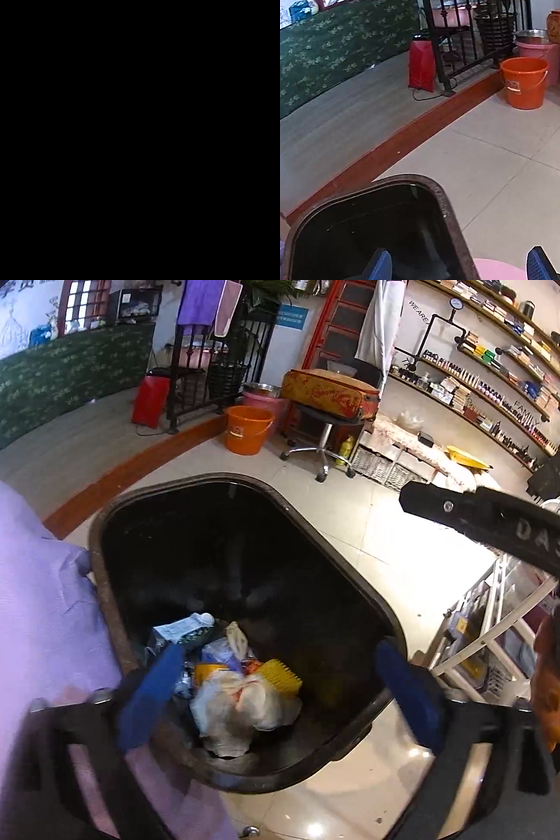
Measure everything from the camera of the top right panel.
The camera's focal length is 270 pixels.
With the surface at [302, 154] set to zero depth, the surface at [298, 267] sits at -4 feet.
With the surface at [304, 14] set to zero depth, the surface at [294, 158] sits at -3 feet.
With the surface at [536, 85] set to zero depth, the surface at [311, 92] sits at 3 feet.
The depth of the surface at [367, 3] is 8 feet.
